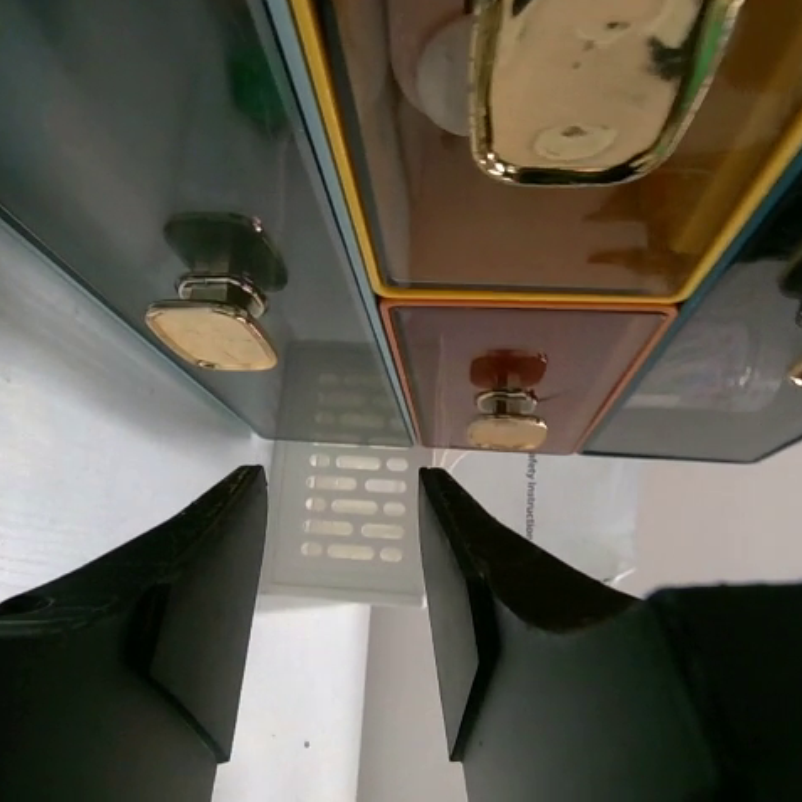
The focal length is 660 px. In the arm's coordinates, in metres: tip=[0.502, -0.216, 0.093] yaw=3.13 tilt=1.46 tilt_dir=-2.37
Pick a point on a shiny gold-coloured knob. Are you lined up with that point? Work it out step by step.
Shiny gold-coloured knob: pixel (587, 86)
Going straight down, the gripper lands at: (24, 470)
Error right in the image ≈ -0.063 m (measured parallel to the ground, though from here the point appears right of the landing spot)
Error up in the image ≈ 0.061 m
Image right, in the arm's axes = (cos(yaw), sin(yaw)) = (cos(3.13), sin(3.13)) = (-1.000, 0.012)
Image up, in the arm's axes = (-sin(yaw), cos(yaw)) = (-0.012, -1.000)
Move = error right × image right + error up × image up = -0.063 × (-1.000, 0.012) + 0.061 × (-0.012, -1.000) = (0.062, -0.062) m
New position = tip + move = (0.502, -0.216) + (0.062, -0.062) = (0.564, -0.278) m
Distance to move = √(0.062² + (-0.062)²) = 0.088 m
Lined up (within 0.02 m)? 0.088 ≥ 0.02, so no
